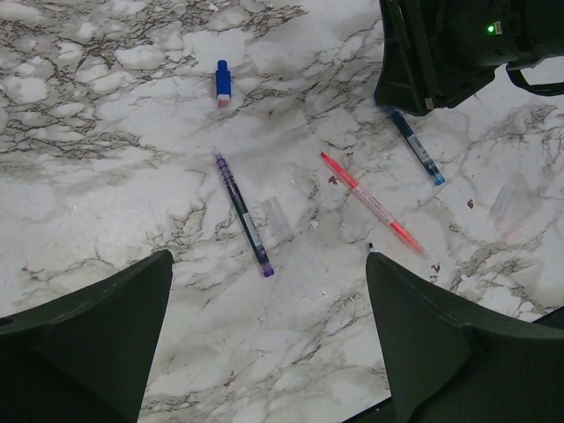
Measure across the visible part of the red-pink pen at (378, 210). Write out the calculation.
Physical size ≈ 14.0 cm
Endpoints: (321, 153), (422, 254)
Size in the image = sqrt((422 - 321)^2 + (254 - 153)^2) = 143 px
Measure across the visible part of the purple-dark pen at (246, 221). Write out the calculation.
Physical size ≈ 12.4 cm
Endpoints: (214, 147), (270, 276)
Size in the image = sqrt((270 - 214)^2 + (276 - 147)^2) = 141 px
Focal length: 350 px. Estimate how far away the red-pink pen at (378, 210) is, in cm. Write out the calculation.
Distance = focal length * physical size / size in the image = 350 * 14.0 / 143 = 34.3 cm
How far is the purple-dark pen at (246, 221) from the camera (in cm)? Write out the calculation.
Distance = focal length * physical size / size in the image = 350 * 12.4 / 141 = 30.8 cm
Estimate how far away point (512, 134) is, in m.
0.38
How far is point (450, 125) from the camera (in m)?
0.36
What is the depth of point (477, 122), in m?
0.37
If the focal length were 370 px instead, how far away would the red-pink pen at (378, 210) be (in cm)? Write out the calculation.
Distance = focal length * physical size / size in the image = 370 * 14.0 / 143 = 36.2 cm
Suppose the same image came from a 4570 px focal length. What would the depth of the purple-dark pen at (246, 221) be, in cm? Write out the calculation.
Distance = focal length * physical size / size in the image = 4570 * 12.4 / 141 = 401.9 cm
